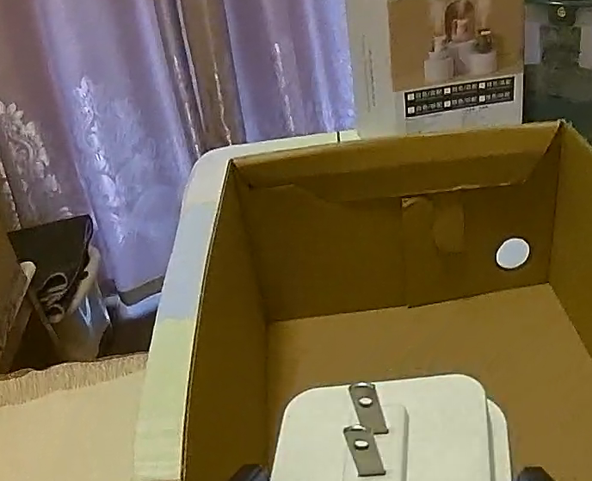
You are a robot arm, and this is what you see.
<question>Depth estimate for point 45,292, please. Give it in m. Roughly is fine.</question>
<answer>1.40 metres</answer>
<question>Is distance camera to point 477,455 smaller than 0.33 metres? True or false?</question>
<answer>true</answer>
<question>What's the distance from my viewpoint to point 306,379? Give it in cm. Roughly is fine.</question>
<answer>40 centimetres</answer>
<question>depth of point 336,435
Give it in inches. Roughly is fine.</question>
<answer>6 inches</answer>
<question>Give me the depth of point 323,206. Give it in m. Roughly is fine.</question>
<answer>0.40 metres</answer>
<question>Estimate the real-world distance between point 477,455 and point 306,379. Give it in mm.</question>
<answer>267 millimetres</answer>
